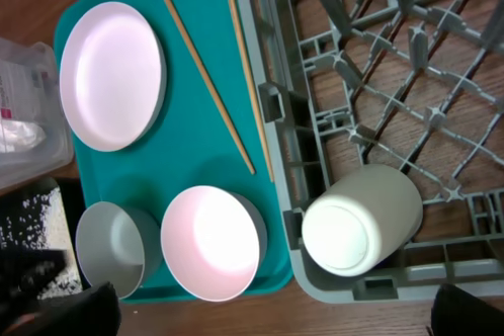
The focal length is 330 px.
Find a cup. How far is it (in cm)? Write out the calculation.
Location: (364, 219)
Opposite edges: (333, 184), (389, 254)
Size in the image = √((389 − 333)² + (254 − 184)²) = 90 px
Actual size ≈ 5.9 cm
Depth = focal length × actual size / size in the image = 330 × 5.9 / 90 = 21.6 cm
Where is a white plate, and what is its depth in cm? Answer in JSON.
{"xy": [111, 75], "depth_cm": 43.4}
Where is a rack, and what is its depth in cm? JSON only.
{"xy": [459, 272], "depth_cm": 21.5}
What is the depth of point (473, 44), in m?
0.268
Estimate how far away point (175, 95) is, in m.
0.399
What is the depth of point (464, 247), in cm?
27.3
